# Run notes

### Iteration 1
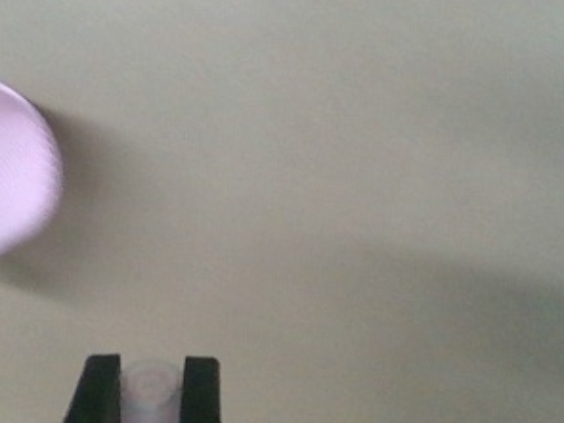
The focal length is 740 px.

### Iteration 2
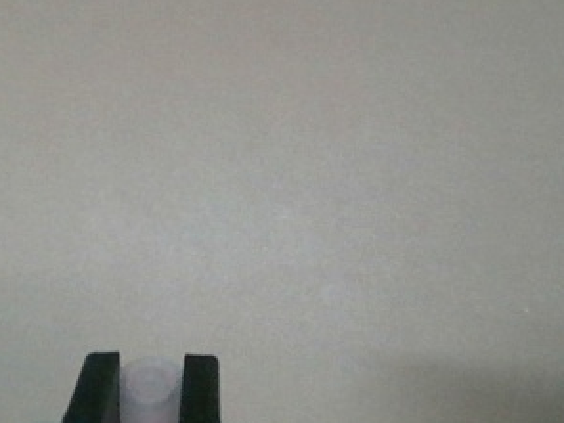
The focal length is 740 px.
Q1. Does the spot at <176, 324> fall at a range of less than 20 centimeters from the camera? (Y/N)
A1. N

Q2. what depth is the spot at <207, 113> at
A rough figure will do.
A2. 37 centimeters

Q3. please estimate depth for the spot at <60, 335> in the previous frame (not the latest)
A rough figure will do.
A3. 36 centimeters

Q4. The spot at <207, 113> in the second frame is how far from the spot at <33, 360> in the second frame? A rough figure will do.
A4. 15 centimeters

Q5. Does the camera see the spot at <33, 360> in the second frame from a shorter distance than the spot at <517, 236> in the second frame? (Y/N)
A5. N

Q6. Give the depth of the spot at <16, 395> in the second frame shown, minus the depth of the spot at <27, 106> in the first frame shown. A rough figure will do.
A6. 5 centimeters

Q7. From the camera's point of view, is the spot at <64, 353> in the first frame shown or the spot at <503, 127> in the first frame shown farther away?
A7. The spot at <64, 353> in the first frame shown

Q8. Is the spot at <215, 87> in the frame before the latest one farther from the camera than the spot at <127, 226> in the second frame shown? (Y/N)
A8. N

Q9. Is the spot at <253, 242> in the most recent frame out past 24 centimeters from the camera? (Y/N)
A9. Y

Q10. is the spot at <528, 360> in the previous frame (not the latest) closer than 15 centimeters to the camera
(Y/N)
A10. N

